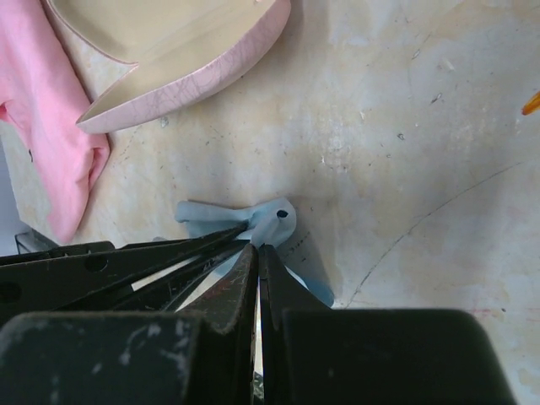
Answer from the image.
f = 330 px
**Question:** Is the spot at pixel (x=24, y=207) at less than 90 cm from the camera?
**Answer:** yes

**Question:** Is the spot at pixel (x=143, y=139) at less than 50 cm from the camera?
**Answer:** yes

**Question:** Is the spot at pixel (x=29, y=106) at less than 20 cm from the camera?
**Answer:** no

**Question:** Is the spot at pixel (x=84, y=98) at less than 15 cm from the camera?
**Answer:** no

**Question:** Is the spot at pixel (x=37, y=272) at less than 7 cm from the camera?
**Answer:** no

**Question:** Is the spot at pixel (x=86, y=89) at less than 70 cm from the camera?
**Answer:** yes

